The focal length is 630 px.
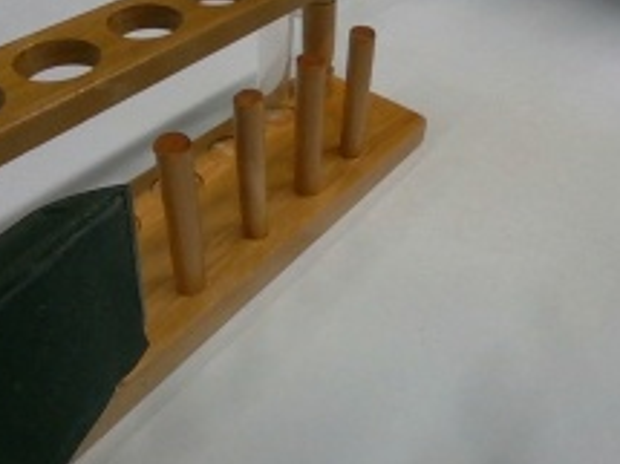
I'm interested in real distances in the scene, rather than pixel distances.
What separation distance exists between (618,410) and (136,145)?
0.728ft

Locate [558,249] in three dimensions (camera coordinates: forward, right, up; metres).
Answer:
(0.246, 0.101, -0.007)

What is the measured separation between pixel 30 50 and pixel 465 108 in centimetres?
20.6

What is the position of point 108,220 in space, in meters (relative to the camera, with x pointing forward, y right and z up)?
(0.082, -0.025, 0.002)

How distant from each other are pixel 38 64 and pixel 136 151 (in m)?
0.10

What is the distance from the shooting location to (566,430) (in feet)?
0.63

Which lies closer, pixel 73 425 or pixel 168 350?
pixel 73 425

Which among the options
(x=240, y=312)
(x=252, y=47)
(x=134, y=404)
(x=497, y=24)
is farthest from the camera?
(x=497, y=24)

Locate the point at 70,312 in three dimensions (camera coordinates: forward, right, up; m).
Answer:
(0.076, -0.027, -0.009)

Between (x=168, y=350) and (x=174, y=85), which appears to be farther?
(x=174, y=85)

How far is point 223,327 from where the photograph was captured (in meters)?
0.22

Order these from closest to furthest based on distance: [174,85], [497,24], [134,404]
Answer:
[134,404], [174,85], [497,24]

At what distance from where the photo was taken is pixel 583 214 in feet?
0.85

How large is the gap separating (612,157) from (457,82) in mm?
92

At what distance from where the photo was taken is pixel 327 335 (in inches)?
8.59

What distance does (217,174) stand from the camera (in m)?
0.25

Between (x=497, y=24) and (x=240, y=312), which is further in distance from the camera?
(x=497, y=24)

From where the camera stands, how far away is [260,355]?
0.699ft

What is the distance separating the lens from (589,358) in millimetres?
210

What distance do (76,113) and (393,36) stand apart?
0.24m

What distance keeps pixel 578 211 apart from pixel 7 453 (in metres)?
0.24

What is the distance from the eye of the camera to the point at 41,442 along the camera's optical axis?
0.07m

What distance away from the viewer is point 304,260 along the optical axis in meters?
0.24
